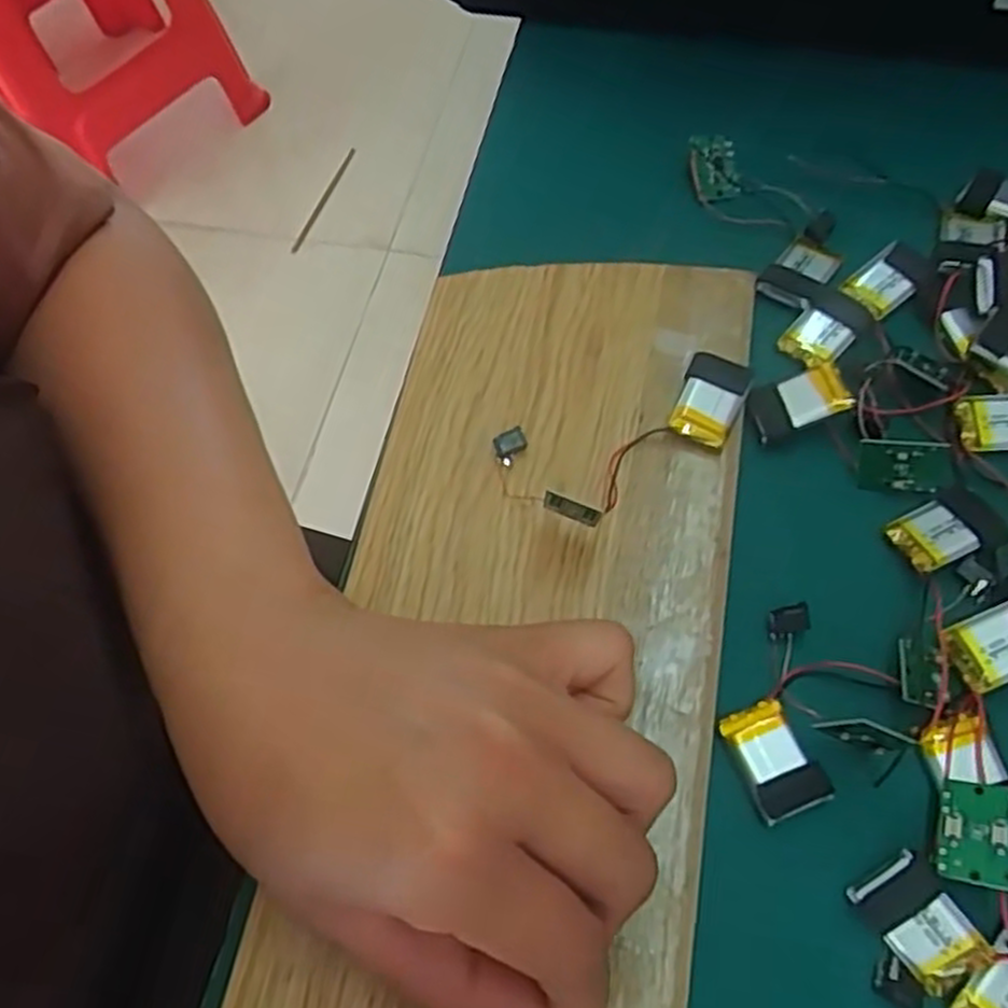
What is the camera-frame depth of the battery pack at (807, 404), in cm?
28.7
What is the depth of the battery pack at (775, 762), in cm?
24.2
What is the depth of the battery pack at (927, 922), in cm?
22.2
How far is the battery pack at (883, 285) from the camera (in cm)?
30.8
